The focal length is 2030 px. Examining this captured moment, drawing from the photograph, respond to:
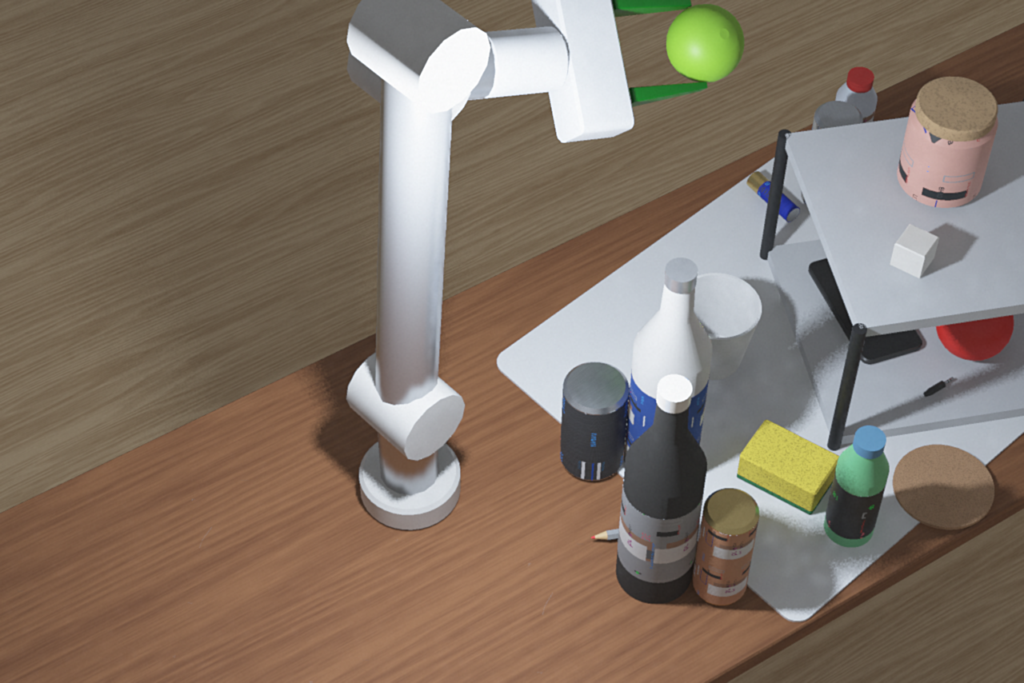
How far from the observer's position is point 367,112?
346.9 cm

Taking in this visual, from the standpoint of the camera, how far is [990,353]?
212.2 centimetres

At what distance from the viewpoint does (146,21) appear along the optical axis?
11.833 feet

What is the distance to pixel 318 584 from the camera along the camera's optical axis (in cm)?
200.1

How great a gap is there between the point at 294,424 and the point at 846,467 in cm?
57.9

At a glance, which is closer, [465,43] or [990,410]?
[465,43]

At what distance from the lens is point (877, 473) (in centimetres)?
194.0

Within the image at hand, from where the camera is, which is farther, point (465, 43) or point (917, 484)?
point (917, 484)

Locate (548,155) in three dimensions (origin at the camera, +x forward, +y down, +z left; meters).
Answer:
(3.408, -0.313, -0.061)

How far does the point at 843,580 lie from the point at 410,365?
49.2cm

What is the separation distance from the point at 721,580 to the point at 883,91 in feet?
2.508

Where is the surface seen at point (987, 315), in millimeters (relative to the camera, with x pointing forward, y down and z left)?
(1979, -25, -465)

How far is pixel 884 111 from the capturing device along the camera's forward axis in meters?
2.416

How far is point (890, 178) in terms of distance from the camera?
2.079m

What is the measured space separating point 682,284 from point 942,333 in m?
0.410

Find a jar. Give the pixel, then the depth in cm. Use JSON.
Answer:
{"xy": [948, 142], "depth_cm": 198.0}

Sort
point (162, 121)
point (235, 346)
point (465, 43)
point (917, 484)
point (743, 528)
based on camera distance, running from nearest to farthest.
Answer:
1. point (465, 43)
2. point (743, 528)
3. point (917, 484)
4. point (235, 346)
5. point (162, 121)

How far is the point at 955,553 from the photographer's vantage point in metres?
2.920
